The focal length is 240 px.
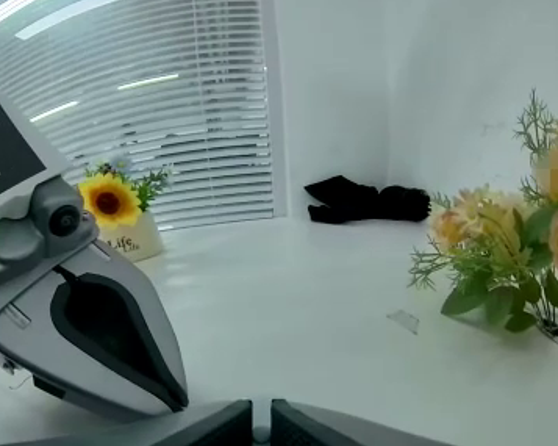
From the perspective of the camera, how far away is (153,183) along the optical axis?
375 mm

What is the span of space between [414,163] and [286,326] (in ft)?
1.709

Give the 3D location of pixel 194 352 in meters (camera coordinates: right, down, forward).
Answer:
(-0.065, 0.097, 0.154)

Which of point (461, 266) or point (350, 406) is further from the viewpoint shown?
point (461, 266)

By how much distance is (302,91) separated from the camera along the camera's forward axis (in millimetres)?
558

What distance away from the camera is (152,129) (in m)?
0.542

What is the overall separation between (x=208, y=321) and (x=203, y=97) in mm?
548

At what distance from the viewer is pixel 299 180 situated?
60.0cm

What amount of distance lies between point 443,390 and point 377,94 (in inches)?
26.08

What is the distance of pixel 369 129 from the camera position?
0.603 meters

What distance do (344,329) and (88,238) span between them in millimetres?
197

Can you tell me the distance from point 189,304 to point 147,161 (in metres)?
0.471

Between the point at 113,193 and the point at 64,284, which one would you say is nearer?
the point at 64,284

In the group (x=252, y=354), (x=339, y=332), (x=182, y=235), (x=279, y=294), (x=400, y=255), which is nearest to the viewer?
(x=252, y=354)

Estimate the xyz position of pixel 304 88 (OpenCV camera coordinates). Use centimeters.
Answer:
(6.1, -32.3, 55.7)

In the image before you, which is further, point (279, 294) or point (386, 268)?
point (386, 268)

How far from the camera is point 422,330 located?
167 mm

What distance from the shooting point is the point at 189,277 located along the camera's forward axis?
0.290 m

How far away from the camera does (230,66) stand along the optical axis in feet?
1.798

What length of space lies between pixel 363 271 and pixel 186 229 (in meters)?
0.440

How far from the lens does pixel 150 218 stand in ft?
1.278

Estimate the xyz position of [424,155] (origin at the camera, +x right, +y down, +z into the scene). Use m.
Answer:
(0.320, -0.161, 0.497)

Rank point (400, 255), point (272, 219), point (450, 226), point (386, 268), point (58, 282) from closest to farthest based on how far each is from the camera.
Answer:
point (58, 282), point (450, 226), point (386, 268), point (400, 255), point (272, 219)
